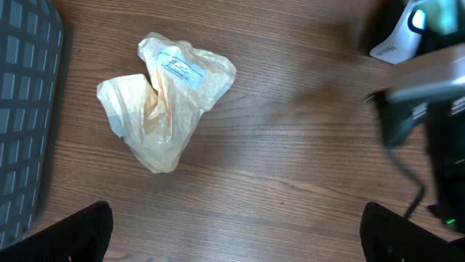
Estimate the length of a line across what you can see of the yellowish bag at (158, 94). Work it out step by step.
Real size ~ 15.9 cm
Edge pixels: (126, 142), (191, 46)
Apparent size = sqrt((191 - 126)**2 + (142 - 46)**2) = 116 px
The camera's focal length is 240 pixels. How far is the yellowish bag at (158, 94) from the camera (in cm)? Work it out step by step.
Depth = focal length * real size / apparent size = 240 * 15.9 / 116 = 32.9 cm
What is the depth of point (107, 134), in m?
0.363
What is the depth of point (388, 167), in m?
0.392
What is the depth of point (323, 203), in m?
0.390
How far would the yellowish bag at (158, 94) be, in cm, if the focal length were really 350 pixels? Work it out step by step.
Depth = focal length * real size / apparent size = 350 * 15.9 / 116 = 48.0 cm
